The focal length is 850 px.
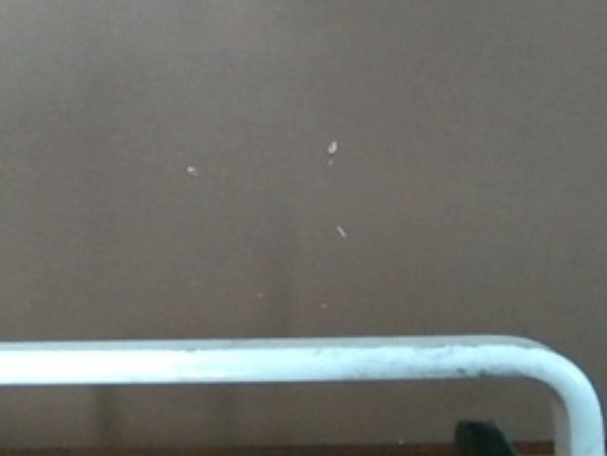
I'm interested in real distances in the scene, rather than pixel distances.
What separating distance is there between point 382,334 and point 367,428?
0.04 metres

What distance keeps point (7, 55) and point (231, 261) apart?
0.389ft

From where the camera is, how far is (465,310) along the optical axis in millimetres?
339

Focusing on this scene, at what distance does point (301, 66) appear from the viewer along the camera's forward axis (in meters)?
0.32

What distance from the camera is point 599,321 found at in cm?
34.1

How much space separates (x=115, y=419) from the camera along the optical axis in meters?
0.34

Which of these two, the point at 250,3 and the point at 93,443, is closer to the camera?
the point at 250,3

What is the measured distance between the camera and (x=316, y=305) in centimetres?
33.7

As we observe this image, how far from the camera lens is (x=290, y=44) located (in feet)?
1.06

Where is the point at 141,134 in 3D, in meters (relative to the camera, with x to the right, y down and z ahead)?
(-0.063, -0.036, 0.326)

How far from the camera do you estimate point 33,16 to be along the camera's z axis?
318mm

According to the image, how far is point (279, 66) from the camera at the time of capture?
1.061 ft

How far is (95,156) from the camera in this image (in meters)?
0.33

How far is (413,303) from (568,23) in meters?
0.12

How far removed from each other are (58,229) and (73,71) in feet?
0.20

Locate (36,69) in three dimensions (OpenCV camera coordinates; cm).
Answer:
(-10.4, -6.2, 32.1)

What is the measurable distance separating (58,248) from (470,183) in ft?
0.53

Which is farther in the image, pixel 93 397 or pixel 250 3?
pixel 93 397

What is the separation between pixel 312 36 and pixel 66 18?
9.5 centimetres

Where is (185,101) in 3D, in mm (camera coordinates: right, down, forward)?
(-46, -49, 324)
